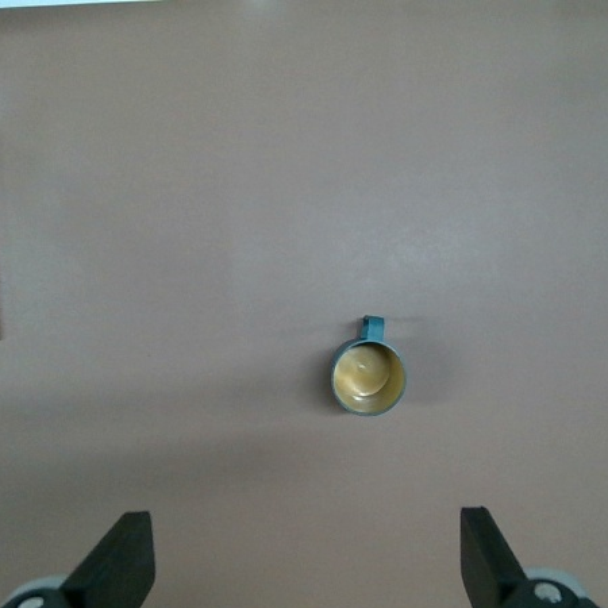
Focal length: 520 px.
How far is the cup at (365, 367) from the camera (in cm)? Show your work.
Physical size ≈ 8.7 cm
Opposite edges: (332, 383), (397, 354)
Apparent size = √((397 - 332)² + (383 - 354)²) = 71 px
Distance from the camera = focal length · physical size / apparent size = 520 · 8.7 / 71 = 63.7 cm
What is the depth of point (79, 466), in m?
0.646
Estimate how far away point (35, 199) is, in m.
0.629
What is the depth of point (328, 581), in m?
0.666
